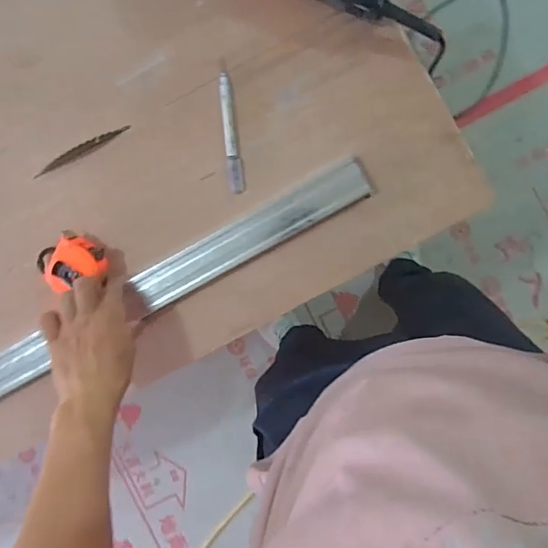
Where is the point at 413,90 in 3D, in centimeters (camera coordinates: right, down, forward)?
(15.8, -21.3, 53.8)

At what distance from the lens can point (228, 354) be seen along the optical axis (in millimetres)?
1358

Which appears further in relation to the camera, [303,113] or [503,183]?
[503,183]

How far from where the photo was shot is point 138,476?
1.397 m

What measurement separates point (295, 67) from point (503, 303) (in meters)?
0.950

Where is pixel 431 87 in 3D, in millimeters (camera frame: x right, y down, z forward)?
(180, -218, 542)

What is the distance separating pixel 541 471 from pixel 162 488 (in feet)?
4.359

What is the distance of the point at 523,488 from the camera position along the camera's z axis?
25.3cm

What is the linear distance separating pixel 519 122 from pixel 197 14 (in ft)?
3.100

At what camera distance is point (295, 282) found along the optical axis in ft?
1.915

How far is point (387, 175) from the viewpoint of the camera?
55.4 cm

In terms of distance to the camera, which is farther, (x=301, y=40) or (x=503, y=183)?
(x=503, y=183)

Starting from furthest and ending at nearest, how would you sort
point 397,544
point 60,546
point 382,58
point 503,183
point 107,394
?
point 503,183, point 382,58, point 107,394, point 60,546, point 397,544

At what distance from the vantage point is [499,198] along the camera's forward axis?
127.8cm

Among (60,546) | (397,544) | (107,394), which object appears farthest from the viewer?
(107,394)

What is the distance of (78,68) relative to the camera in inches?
24.36

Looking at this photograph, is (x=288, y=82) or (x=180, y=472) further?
(x=180, y=472)

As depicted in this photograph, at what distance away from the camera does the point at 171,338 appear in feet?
1.944

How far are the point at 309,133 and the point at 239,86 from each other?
0.103 m

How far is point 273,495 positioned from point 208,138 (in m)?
0.416

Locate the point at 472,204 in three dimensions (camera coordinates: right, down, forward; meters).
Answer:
(0.224, -0.083, 0.552)

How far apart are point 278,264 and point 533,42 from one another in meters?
1.297

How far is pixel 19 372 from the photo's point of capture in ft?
1.943
